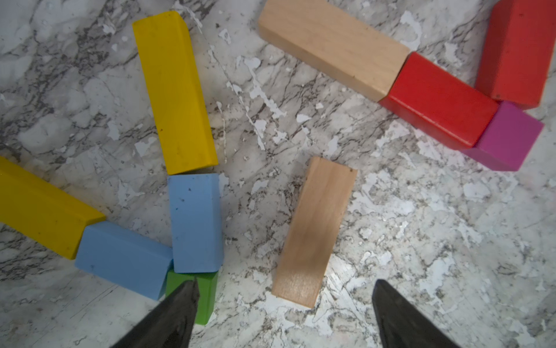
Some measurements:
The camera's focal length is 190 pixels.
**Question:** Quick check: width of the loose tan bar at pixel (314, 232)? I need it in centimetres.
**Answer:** 3.1 centimetres

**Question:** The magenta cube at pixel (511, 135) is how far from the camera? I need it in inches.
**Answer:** 4.6 inches

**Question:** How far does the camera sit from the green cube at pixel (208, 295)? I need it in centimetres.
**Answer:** 12.6 centimetres

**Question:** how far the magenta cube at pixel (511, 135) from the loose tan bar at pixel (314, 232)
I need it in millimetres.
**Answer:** 132 millimetres

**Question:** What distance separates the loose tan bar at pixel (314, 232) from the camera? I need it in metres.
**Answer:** 0.125 metres

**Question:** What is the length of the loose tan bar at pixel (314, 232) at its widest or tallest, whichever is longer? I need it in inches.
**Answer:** 3.5 inches

